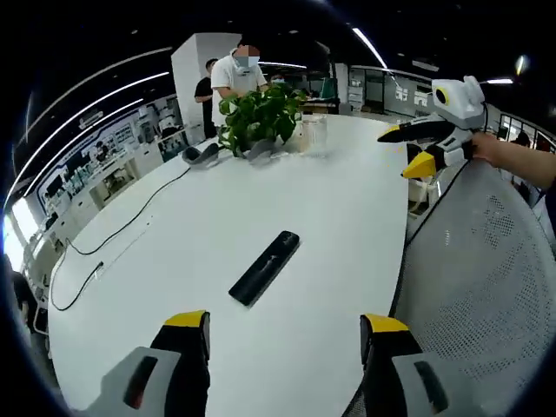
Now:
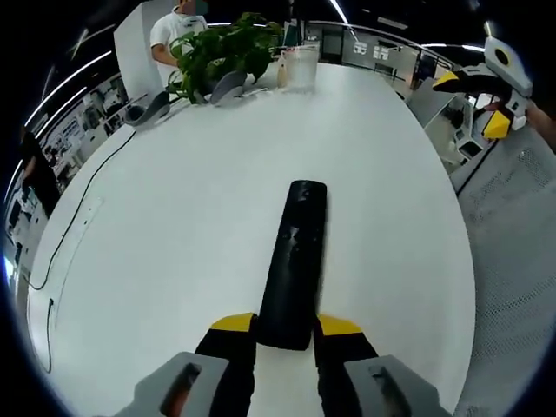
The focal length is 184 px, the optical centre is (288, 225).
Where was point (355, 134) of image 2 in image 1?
[336, 196]
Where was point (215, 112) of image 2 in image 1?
[249, 168]
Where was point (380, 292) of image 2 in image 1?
[301, 290]
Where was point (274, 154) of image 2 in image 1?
[275, 209]
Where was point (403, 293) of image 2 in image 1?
[316, 295]
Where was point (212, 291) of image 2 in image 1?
[221, 272]
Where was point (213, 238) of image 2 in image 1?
[229, 249]
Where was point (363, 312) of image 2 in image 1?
[287, 297]
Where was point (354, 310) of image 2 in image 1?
[283, 295]
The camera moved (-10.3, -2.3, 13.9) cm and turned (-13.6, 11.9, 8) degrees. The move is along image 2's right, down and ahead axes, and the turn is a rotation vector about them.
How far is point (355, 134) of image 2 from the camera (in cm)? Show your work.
Match in image 1: (336, 196)
Lens distortion: too large to triangulate
Depth by eye: about 26.4 cm
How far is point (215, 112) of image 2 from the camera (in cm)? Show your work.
Match in image 1: (249, 168)
Lens distortion: too large to triangulate
Depth by eye: about 34.2 cm
